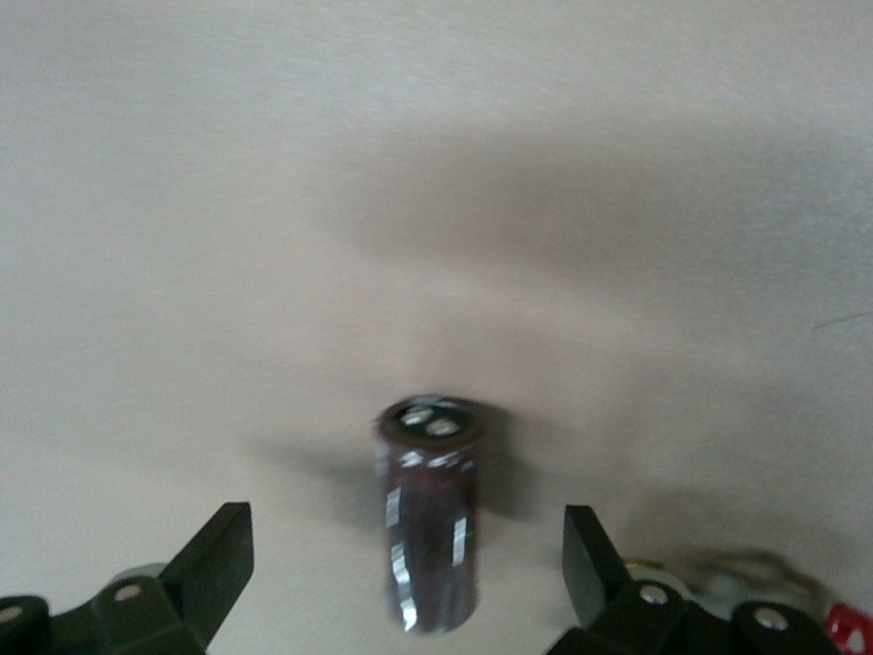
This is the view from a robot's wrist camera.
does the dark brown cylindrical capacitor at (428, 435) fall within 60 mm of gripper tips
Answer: Yes.
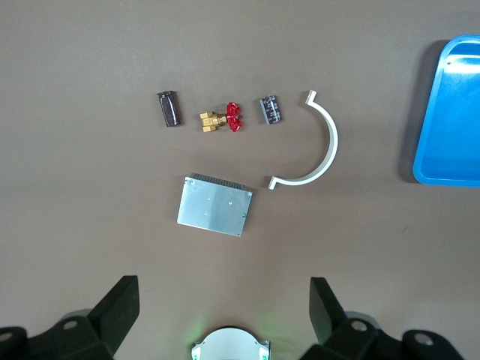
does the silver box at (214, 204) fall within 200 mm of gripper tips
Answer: No.
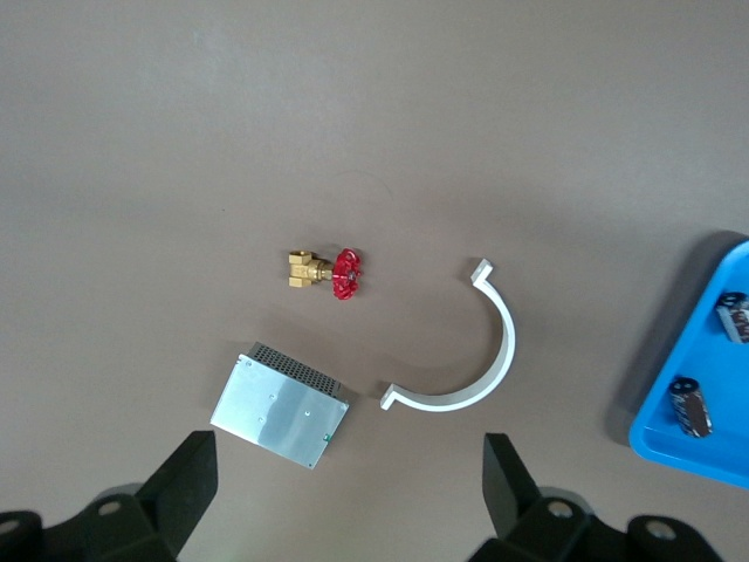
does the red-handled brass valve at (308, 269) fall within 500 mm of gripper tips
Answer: Yes.
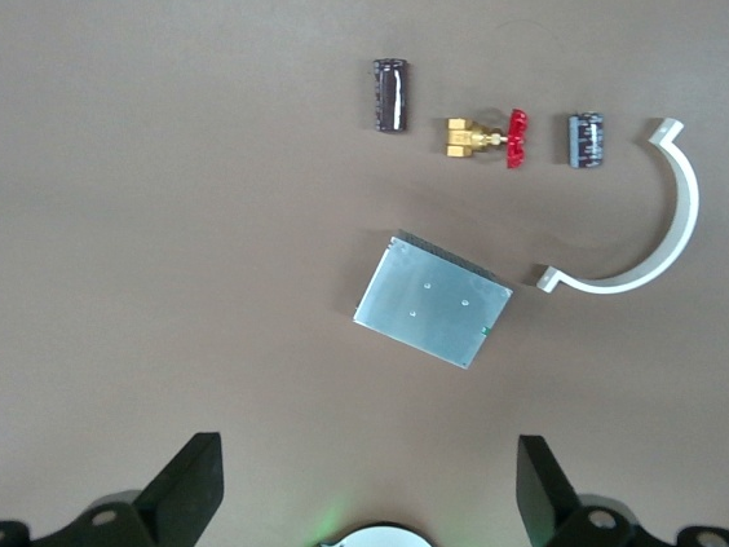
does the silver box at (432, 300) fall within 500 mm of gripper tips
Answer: Yes.
